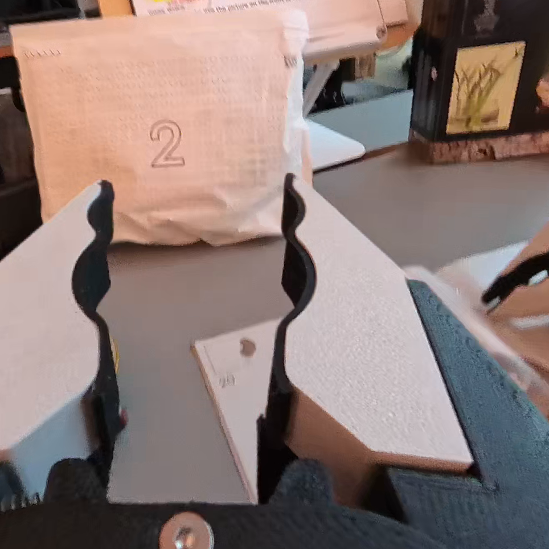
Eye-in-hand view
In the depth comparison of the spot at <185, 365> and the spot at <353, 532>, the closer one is the spot at <353, 532>.
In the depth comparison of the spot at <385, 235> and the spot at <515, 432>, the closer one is the spot at <515, 432>.
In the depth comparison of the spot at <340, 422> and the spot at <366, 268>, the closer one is the spot at <340, 422>.
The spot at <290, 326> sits 8.5 centimeters from the camera.
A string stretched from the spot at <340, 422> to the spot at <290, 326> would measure 1.9 centimeters.
